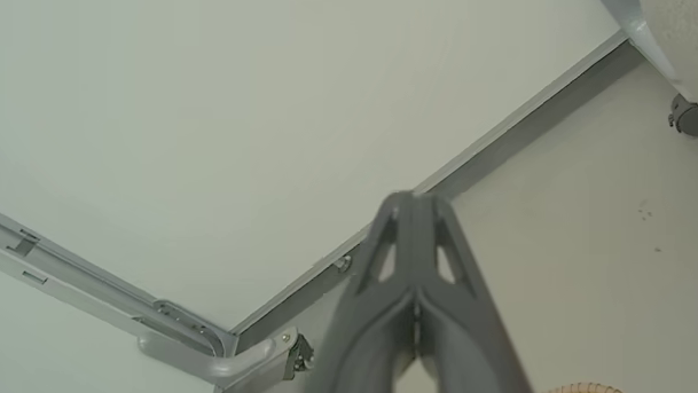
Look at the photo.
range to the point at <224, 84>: 83.8 cm
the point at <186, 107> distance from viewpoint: 86.5 cm
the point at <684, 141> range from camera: 65.9 cm
